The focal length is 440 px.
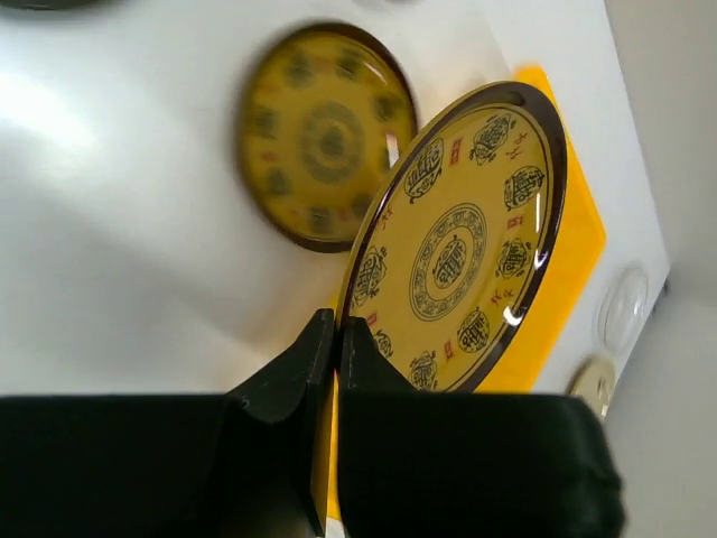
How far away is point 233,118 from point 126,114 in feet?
0.194

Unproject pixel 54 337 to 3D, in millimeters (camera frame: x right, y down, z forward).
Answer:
(-161, 34, 230)

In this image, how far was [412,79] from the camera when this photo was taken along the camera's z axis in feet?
1.122

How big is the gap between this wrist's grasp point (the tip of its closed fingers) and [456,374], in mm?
93

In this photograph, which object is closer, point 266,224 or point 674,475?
point 266,224

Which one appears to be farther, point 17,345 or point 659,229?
point 659,229

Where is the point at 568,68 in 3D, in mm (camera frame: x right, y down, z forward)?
(227, -220, 471)

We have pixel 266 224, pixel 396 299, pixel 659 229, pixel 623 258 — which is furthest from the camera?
pixel 659 229

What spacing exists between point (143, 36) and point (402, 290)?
19.0cm

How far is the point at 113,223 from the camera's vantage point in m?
0.236

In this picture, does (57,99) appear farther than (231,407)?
Yes

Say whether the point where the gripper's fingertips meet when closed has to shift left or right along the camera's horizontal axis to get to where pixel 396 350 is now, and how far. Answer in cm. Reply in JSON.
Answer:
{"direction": "right", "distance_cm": 2.2}

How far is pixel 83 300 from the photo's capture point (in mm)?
235

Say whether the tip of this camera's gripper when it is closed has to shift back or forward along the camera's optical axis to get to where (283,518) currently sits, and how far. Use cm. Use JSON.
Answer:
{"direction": "back", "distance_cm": 8.3}

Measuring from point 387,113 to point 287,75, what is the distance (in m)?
0.081

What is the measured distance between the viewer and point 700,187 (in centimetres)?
65.5

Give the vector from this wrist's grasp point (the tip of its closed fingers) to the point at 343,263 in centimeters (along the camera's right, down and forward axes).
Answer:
(-0.6, -2.4, 19.0)

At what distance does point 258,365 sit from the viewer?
311 mm

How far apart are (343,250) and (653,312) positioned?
2.753 ft

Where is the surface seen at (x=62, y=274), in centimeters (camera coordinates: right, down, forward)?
(-15.4, 0.0, 22.6)

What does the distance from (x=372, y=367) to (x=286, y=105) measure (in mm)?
229

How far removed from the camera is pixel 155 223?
0.249 m

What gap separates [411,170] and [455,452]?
126 mm

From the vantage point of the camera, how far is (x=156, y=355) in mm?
265

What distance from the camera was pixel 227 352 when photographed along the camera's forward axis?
294 mm

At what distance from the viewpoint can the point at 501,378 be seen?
0.454 metres

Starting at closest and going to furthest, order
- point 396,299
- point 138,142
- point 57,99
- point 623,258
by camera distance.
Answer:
point 396,299, point 57,99, point 138,142, point 623,258
